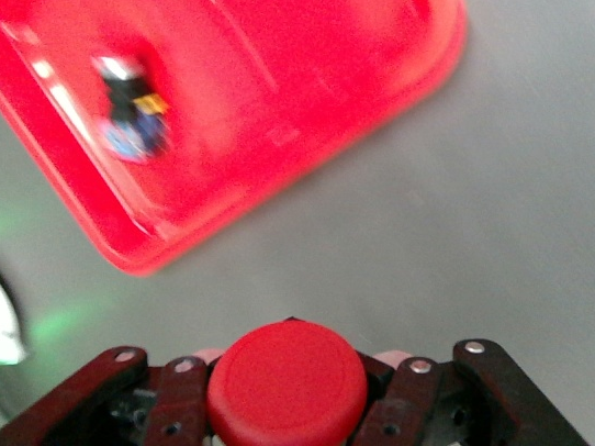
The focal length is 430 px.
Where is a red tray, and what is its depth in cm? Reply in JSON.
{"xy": [284, 34], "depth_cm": 25.1}
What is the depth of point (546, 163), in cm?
21.7
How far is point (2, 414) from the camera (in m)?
0.61
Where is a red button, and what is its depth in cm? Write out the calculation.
Pixel: (287, 386)
Edges: (210, 383), (366, 383)
Size in pixels = 366 − 210 = 156 px
Real size ≈ 3.5 cm
Depth = focal length × real size ÷ size in pixels = 430 × 3.5 ÷ 156 = 9.6 cm
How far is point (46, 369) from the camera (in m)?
0.54
